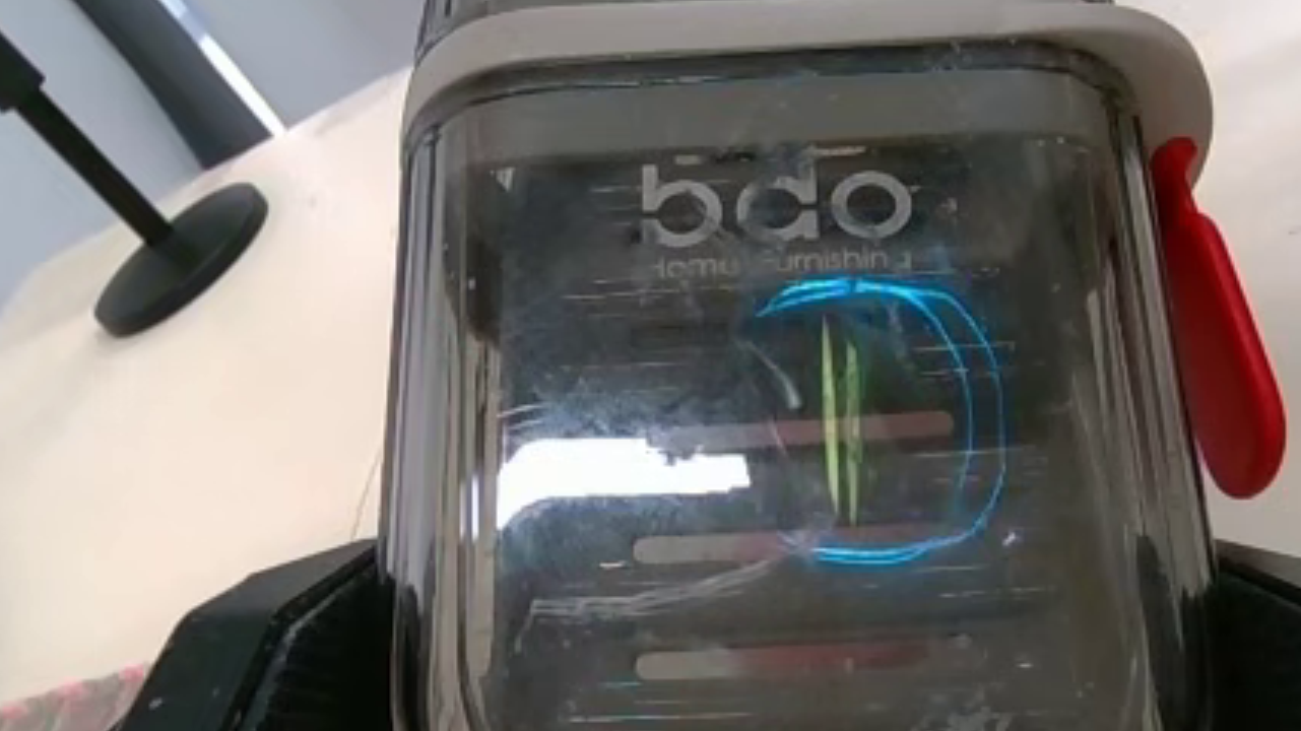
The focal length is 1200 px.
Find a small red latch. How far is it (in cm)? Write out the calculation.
Pixel: (1232, 388)
Edge pixels: (1172, 141), (1256, 490)
Apparent size = √((1256 − 1172)² + (490 − 141)²) = 359 px
Actual size ≈ 3.2 cm
Depth = focal length × actual size ÷ apparent size = 1200 × 3.2 ÷ 359 = 10.7 cm
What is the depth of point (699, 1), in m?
0.098
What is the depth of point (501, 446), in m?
0.093
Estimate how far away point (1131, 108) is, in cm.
10.1
